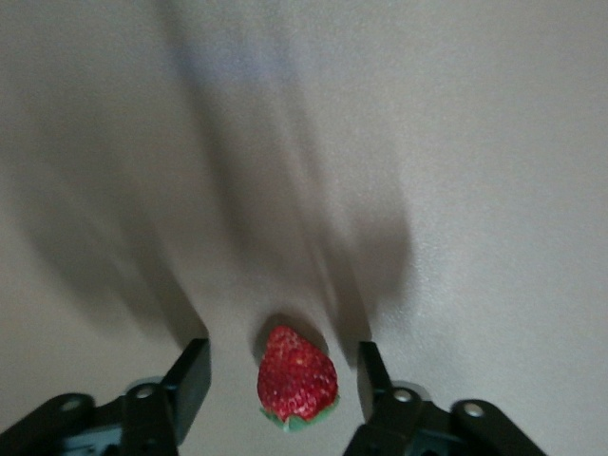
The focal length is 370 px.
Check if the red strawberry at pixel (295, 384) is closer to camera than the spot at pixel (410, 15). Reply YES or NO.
NO
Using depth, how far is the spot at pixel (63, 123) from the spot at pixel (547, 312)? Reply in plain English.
They're about 190 mm apart.
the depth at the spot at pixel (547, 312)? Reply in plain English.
Around 145 mm.
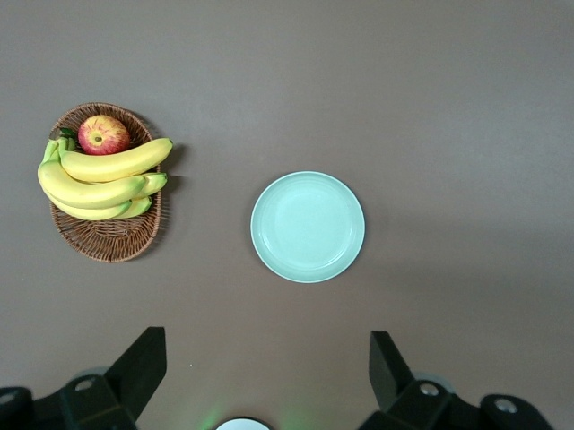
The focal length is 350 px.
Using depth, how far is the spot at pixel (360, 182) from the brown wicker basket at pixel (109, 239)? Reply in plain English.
They're about 475 mm apart.
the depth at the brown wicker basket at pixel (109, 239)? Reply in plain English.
Around 647 mm.
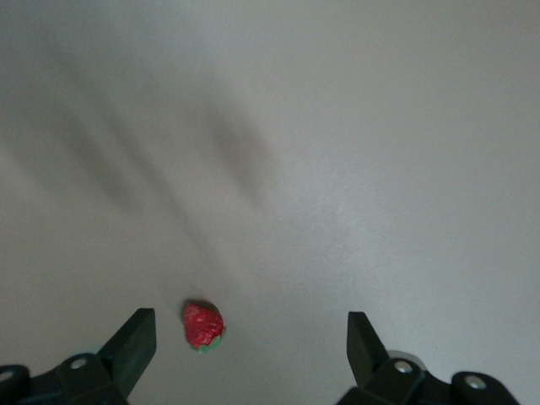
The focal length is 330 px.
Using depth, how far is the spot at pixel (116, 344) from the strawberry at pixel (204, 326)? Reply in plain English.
They're about 136 mm apart.
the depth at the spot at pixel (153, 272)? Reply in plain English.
Around 247 mm.
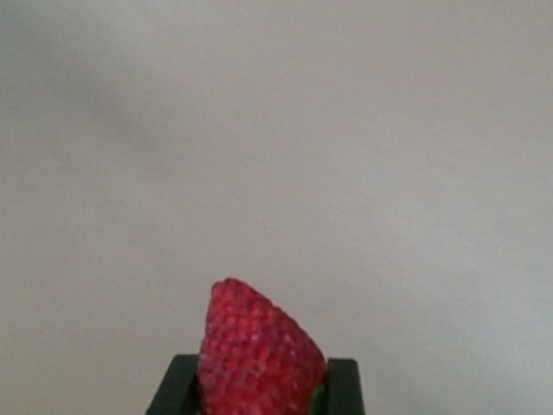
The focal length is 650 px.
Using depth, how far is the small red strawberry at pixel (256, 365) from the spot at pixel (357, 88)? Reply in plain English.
They're about 214 mm apart.
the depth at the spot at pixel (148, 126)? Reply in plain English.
Around 332 mm.
